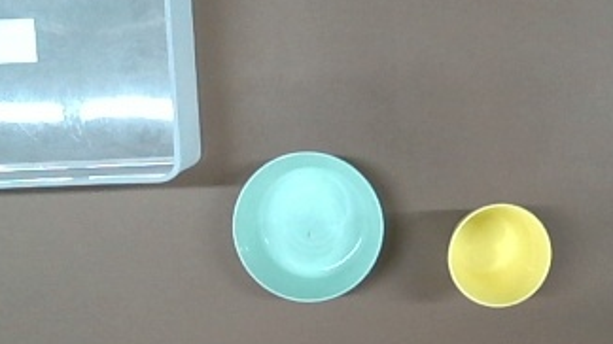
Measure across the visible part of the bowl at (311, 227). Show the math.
Actual size ≈ 12.3 cm
Opposite edges: (233, 226), (385, 226)
Apparent size = 385 − 233 = 152 px
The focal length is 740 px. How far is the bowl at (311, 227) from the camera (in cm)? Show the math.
Distance from the camera = focal length × actual size / apparent size = 740 × 12.3 / 152 = 59.9 cm
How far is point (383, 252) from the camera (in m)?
0.627
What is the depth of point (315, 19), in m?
0.605
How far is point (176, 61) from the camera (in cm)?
53.4
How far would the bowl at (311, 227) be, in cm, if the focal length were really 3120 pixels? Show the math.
Distance from the camera = focal length × actual size / apparent size = 3120 × 12.3 / 152 = 252.5 cm
